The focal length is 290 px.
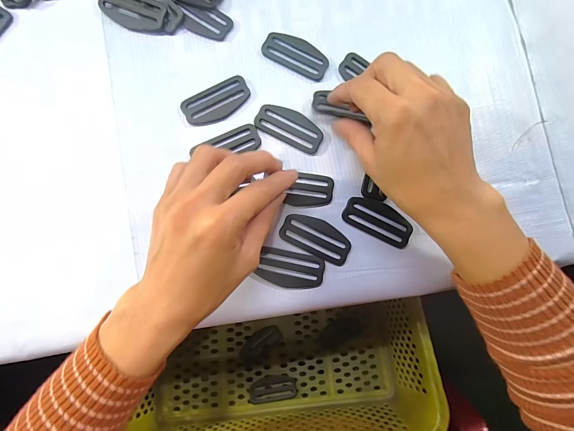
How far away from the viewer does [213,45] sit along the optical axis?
0.855 feet

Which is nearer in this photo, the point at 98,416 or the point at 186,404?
the point at 98,416

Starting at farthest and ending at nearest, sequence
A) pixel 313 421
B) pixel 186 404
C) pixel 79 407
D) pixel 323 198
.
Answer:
pixel 186 404, pixel 313 421, pixel 323 198, pixel 79 407

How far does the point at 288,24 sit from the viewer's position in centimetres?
26.4

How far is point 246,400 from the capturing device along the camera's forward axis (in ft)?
1.22

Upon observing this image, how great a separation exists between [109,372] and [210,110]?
8.04 inches

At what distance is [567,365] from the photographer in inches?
7.21

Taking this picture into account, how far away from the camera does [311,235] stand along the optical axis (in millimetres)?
246

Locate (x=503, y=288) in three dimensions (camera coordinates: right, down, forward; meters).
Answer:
(0.135, 0.045, 0.184)

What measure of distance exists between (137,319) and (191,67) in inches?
8.18

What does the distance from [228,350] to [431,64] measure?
403 mm

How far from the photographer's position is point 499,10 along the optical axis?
0.27 meters

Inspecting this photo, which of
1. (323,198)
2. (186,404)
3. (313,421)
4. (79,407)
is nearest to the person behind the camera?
(79,407)

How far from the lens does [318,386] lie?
38.2cm

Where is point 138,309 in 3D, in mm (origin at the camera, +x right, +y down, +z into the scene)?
(-92, 59, 183)

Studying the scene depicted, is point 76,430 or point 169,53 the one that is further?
point 169,53

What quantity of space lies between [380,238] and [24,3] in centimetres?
37.1

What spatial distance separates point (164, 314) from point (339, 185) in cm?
16.4

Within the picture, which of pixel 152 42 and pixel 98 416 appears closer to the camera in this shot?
pixel 98 416

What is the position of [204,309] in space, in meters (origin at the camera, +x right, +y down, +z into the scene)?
(-0.052, 0.059, 0.184)

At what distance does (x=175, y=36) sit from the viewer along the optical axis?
10.22 inches

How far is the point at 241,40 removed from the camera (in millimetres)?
262

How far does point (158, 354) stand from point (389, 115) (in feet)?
0.67
